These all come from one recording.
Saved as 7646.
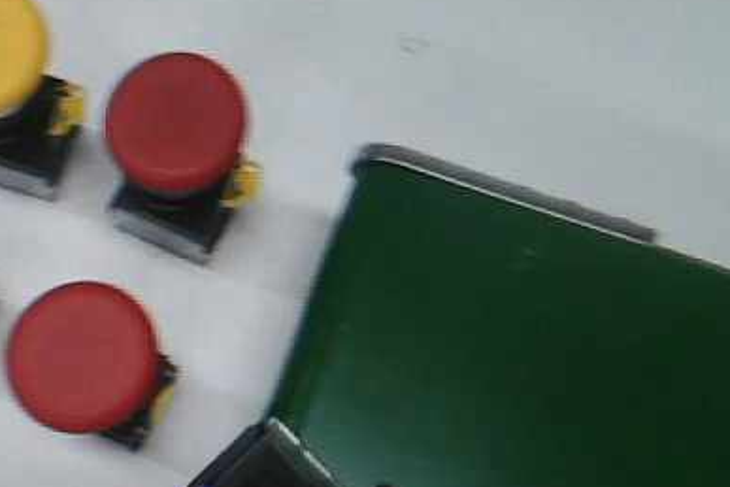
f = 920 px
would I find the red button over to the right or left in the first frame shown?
Left.
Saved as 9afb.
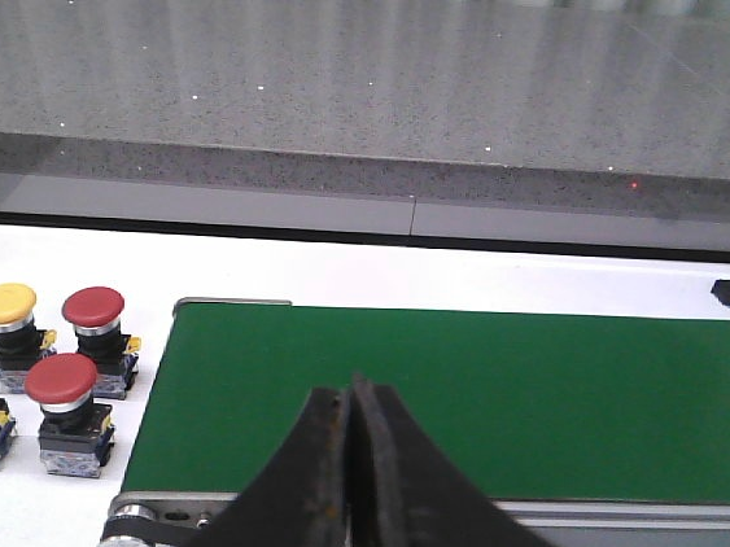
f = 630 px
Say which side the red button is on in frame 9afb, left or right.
Left.
